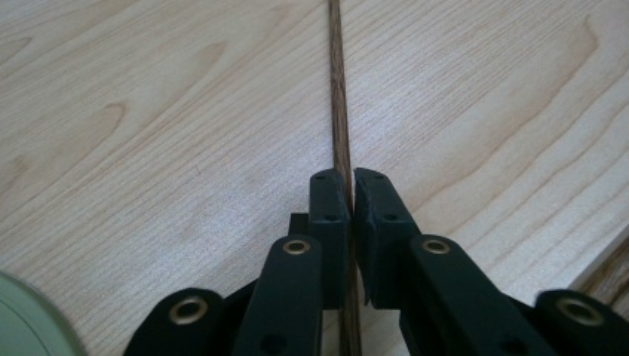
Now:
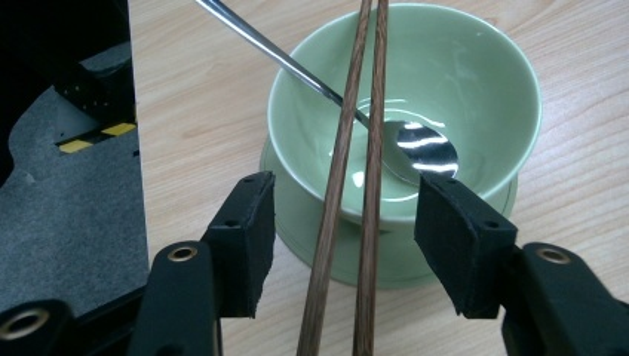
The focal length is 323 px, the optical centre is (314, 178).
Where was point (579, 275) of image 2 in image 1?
on the gripper
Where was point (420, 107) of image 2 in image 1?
out of view
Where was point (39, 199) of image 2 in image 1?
out of view
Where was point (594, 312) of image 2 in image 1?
on the gripper
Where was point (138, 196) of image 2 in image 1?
out of view
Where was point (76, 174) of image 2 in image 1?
out of view
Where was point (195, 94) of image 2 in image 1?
out of view
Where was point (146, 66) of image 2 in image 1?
out of view
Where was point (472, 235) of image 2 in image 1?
on the gripper
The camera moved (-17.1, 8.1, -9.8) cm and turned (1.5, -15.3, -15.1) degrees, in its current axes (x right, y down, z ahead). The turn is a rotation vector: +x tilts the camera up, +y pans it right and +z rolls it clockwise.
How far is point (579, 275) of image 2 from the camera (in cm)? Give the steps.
In image 1: it moves with the camera, so can't triangulate
Depth by eye ≈ 6.0 cm
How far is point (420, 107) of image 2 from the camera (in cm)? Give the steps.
In image 1: out of view, so can't triangulate
Depth by eye ≈ 20.2 cm
